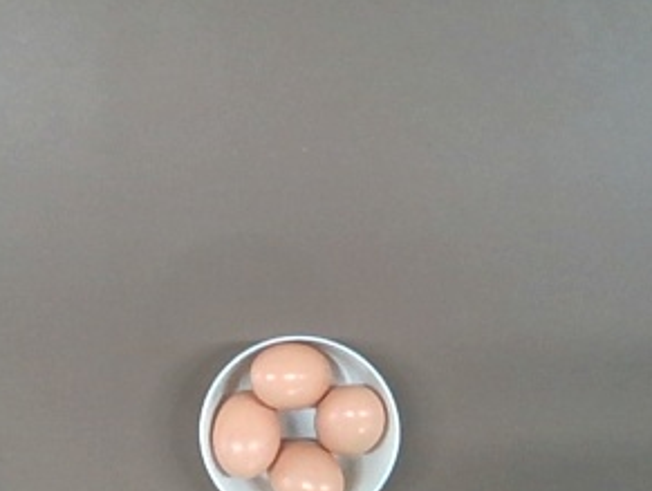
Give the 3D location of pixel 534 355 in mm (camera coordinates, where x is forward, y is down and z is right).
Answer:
(572, 70, 130)

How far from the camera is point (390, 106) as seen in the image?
55.3 centimetres

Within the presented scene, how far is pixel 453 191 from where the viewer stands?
560 mm

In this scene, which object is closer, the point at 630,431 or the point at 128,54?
the point at 128,54

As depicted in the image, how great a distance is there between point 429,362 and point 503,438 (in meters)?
0.070

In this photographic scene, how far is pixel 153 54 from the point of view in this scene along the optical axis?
538 millimetres

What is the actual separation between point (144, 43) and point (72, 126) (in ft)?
0.225

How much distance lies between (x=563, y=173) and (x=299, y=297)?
180 mm

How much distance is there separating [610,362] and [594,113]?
0.156 meters

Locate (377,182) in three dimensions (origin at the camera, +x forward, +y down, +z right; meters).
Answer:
(0.555, -0.039, 0.030)

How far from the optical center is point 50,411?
0.551 m

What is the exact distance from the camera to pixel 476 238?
1.848 feet

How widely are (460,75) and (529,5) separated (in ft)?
0.189

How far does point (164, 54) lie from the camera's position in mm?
539

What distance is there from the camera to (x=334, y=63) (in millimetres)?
548

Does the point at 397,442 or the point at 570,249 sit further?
the point at 570,249

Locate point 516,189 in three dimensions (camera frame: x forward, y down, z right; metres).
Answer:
(0.563, -0.034, 0.116)

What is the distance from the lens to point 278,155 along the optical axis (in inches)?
21.62

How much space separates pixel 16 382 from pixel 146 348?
90 millimetres

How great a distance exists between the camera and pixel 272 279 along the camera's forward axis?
21.84 inches
